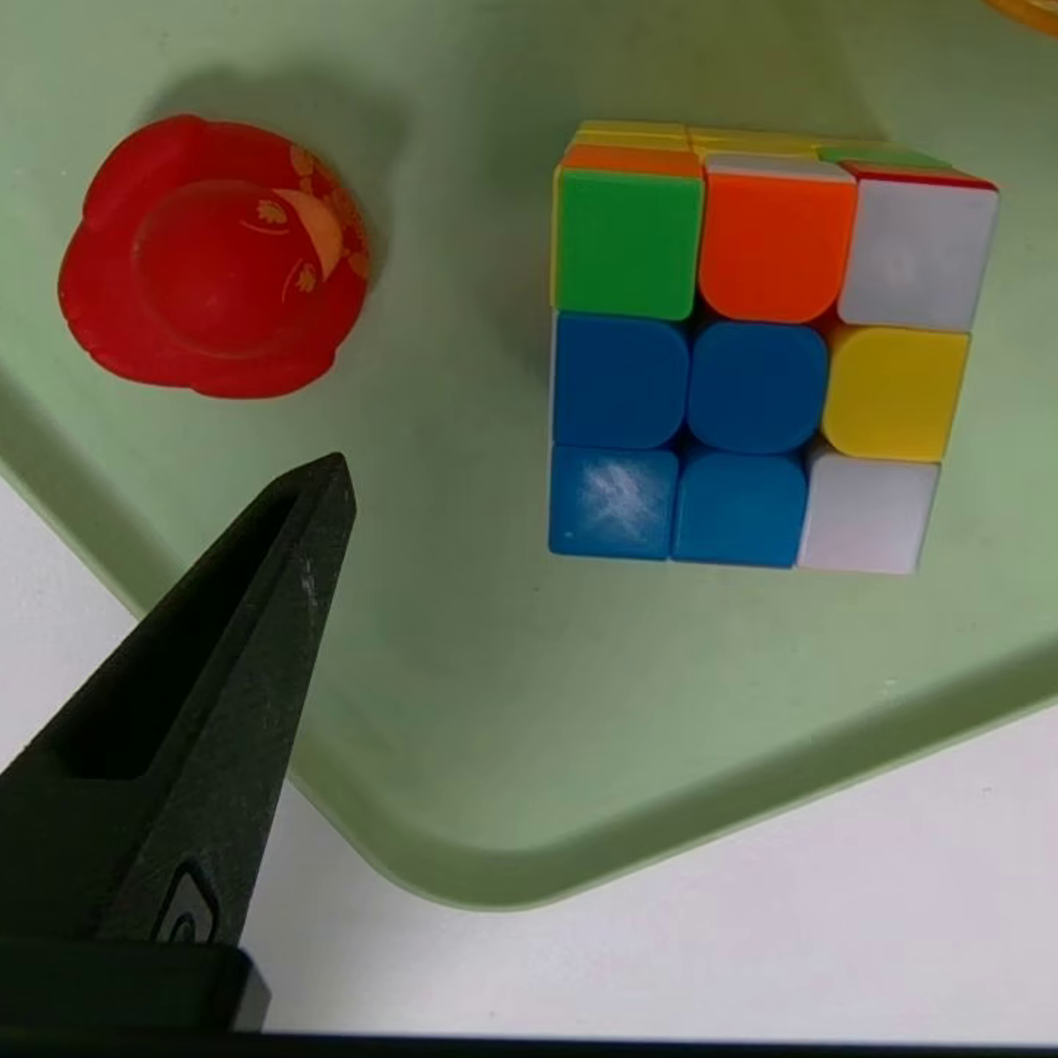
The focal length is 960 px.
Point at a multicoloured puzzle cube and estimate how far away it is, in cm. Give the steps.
Position in the image: (770, 254)
Opposite edges: (552, 335), (966, 358)
Span in the image = sqrt((966 - 552)^2 + (358 - 335)^2) = 415 px
Physical span: about 5.5 cm
Distance from the camera = focal length * physical span / span in the image = 960 * 5.5 / 415 = 12.7 cm
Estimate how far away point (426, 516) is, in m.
0.199
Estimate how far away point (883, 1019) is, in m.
0.279
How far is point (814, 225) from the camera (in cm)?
11.8
